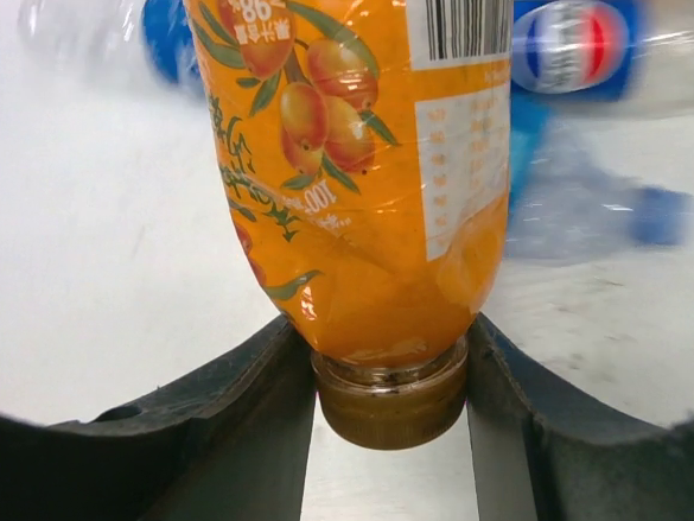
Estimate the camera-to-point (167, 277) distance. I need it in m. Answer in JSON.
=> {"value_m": 0.368}
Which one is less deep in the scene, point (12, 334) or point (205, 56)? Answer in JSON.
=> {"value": "point (205, 56)"}
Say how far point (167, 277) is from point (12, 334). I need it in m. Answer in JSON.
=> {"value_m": 0.130}
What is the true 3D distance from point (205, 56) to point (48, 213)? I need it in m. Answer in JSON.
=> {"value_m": 0.377}
